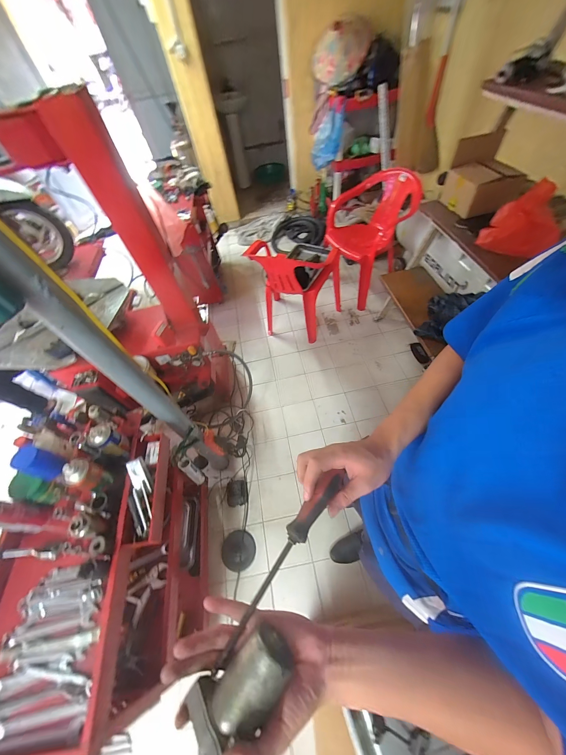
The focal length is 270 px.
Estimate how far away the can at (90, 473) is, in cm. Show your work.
Endpoints: (63, 466), (107, 486)
Real size ≈ 12.5 cm
Size in pixels = √((107 - 63)² + (486 - 466)²) = 48 px
Distance = focal length × real size / size in pixels = 270 × 12.5 / 48 = 70.3 cm
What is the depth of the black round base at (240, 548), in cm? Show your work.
Endpoints: (238, 529), (238, 573)
Real size ≈ 20.4 cm
Size in pixels = 573 - 529 = 44 px
Distance = focal length × real size / size in pixels = 270 × 20.4 / 44 = 125.2 cm
